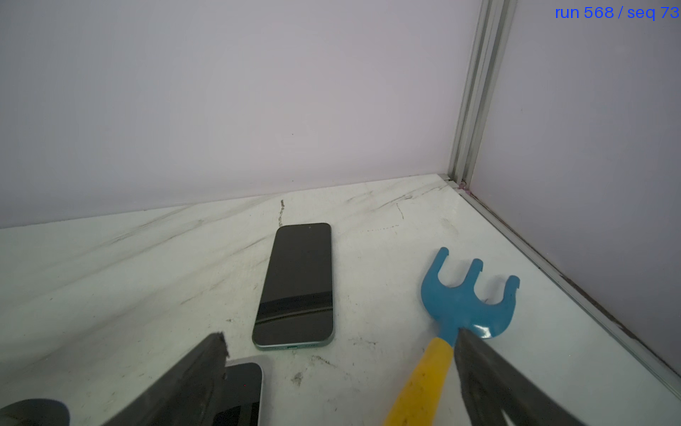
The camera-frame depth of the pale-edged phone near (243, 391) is 7 in.
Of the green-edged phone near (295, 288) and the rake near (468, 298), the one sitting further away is the green-edged phone.
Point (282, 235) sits 12 in from the camera.
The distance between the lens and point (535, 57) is 12 in.
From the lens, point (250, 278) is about 10 in away.
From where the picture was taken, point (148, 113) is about 14 in away.
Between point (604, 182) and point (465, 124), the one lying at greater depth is point (465, 124).
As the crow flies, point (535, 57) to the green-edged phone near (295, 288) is 16 in.
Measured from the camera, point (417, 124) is 16 in away.
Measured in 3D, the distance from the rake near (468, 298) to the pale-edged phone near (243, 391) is 7 in.
